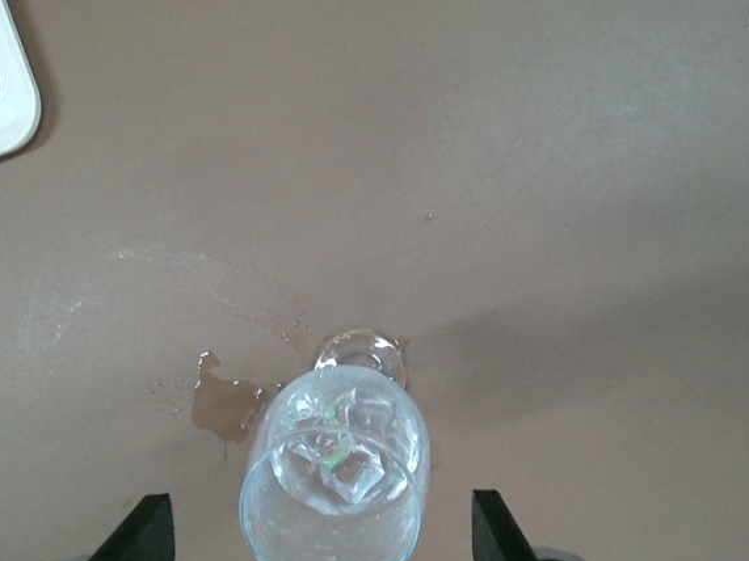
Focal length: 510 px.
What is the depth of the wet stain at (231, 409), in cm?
38.1
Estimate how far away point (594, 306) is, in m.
0.353
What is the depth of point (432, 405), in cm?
37.0
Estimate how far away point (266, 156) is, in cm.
35.4
